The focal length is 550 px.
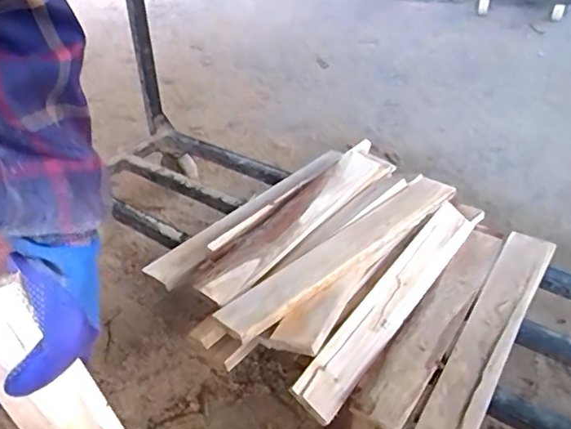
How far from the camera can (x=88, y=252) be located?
403 mm

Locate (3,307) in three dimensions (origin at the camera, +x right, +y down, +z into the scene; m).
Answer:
(-0.202, 0.067, 0.388)

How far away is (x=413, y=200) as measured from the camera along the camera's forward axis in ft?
3.569

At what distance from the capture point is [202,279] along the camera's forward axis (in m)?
0.913

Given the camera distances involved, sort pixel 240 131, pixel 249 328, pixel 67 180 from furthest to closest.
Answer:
pixel 240 131, pixel 249 328, pixel 67 180

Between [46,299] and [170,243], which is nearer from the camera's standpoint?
[46,299]

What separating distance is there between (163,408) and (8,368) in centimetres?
67.5

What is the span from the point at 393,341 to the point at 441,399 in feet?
0.394

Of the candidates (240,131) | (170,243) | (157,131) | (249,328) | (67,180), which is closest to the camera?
(67,180)

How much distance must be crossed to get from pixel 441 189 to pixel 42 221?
0.867m

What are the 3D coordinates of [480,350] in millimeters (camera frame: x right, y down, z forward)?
(303, 212, 876)

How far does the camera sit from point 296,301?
0.866 meters

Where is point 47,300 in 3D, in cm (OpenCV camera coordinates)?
(-16.7, 6.0, 38.1)

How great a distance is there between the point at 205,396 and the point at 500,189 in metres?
1.143

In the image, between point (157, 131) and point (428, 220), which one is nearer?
point (428, 220)

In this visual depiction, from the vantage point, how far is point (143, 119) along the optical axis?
62.35 inches

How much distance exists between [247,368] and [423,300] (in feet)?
1.226

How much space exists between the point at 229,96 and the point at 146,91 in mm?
805

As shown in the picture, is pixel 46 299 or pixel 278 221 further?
pixel 278 221

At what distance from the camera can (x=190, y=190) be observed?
1349mm

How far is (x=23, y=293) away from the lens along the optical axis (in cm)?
38.4

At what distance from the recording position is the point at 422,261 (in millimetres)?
1004

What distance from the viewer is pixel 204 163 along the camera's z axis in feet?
5.514
